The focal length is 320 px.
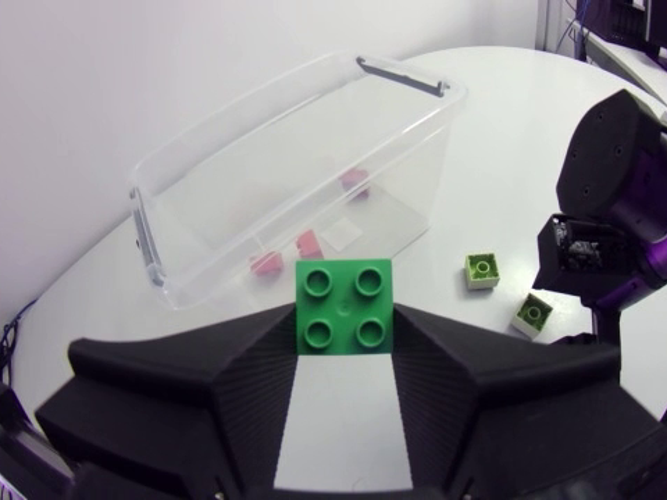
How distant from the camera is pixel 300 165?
37.1cm

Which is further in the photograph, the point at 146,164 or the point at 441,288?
the point at 441,288

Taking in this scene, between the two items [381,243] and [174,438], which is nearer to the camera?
[174,438]

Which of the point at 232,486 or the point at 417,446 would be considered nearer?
the point at 232,486

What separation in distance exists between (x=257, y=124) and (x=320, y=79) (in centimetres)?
8.9

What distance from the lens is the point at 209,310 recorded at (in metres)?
0.36

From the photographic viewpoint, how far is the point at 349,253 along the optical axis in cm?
27.6

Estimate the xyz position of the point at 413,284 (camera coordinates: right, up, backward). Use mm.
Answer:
(84, -37, -326)

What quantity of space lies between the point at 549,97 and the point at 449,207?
39.9 centimetres

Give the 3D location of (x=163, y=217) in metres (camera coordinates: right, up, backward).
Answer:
(-0.162, 0.028, -0.268)

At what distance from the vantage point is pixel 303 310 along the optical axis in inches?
4.04

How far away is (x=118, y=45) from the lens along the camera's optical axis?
0.33 metres

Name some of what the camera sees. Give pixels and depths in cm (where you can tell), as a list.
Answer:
- clear box (191,175)
- green brick (346,302): 10.3 cm

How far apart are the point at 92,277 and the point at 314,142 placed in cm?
46.0

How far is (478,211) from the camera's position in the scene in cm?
35.9

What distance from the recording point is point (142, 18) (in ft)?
1.05

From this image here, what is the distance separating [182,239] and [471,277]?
28.6 centimetres

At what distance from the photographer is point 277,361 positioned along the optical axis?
3.05 inches
